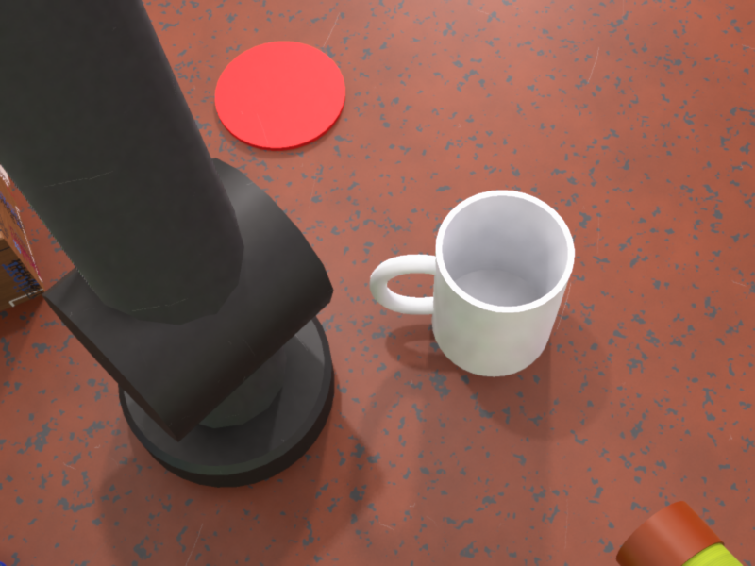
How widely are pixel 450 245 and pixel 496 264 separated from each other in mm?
60

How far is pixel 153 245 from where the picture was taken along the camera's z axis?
38.2cm

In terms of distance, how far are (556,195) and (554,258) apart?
0.099m

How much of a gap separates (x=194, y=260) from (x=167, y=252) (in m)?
0.016

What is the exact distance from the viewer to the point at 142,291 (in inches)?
15.90

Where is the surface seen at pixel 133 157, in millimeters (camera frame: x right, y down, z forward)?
(-85, -44, 345)

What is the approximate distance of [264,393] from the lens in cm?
53.1

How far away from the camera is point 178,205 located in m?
0.378

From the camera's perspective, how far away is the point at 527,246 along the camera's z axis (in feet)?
1.893

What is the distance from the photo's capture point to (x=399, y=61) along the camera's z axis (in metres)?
0.694

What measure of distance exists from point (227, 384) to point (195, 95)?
11.71 inches

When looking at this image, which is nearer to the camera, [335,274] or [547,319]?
[547,319]

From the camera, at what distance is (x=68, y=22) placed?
0.295m

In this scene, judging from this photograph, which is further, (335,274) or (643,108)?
(643,108)

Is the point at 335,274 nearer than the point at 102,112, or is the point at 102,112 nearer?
the point at 102,112

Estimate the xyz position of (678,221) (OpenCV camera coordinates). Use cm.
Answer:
(19.3, -4.0, 63.3)

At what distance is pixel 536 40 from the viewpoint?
0.699m
